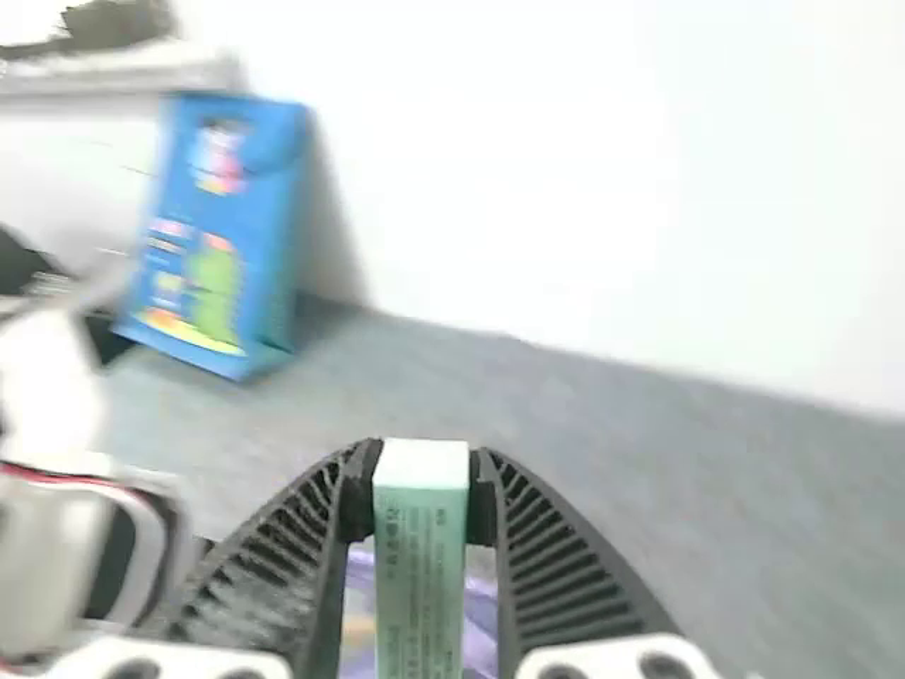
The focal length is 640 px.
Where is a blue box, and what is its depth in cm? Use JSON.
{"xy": [219, 234], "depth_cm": 65.6}
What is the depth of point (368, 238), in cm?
65.6
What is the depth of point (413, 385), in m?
0.573
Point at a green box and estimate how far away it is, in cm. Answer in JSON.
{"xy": [416, 567], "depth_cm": 12.0}
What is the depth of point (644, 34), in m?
0.425
